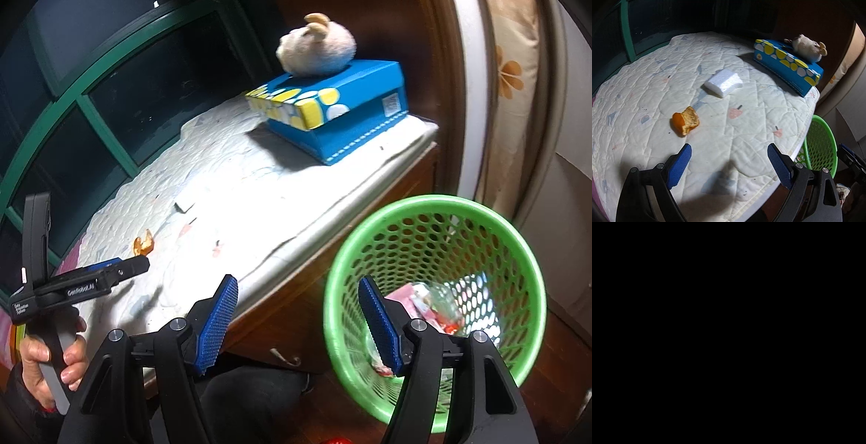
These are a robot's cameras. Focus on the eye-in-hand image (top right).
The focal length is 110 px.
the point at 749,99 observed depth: 22.6 centimetres
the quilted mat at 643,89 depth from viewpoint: 22.1 centimetres
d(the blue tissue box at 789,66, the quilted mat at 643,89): 41.3 centimetres
